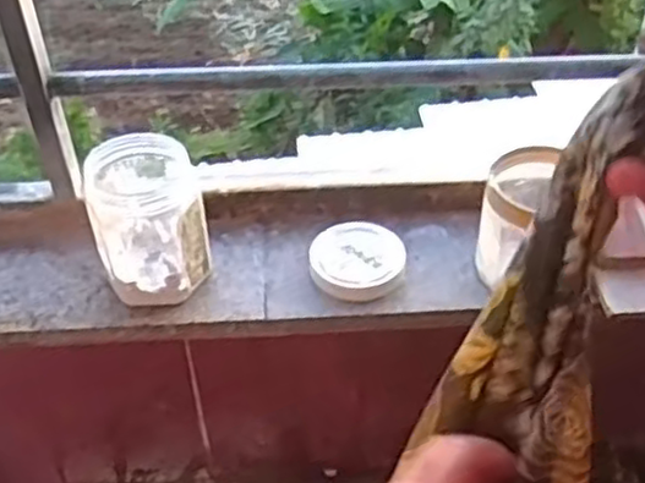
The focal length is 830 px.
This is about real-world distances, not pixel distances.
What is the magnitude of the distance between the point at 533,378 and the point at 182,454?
549 mm

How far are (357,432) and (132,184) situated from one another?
325 mm

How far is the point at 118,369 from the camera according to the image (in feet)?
2.438

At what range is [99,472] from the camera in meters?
0.848

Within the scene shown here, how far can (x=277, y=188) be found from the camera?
0.805m

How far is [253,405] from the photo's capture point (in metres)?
0.816

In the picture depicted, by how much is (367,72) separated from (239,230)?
198mm

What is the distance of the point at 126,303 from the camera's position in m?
0.730

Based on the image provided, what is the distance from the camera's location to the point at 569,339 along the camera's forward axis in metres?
0.345

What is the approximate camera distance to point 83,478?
2.777 feet

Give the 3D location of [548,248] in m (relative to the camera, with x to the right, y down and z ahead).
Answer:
(0.090, 0.003, 0.323)

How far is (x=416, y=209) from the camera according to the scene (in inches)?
31.88

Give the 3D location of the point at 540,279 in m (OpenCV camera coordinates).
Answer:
(0.089, 0.016, 0.333)

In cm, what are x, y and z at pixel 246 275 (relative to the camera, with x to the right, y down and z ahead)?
(-6.6, 3.2, 75.0)

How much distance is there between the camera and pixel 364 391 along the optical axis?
800 mm
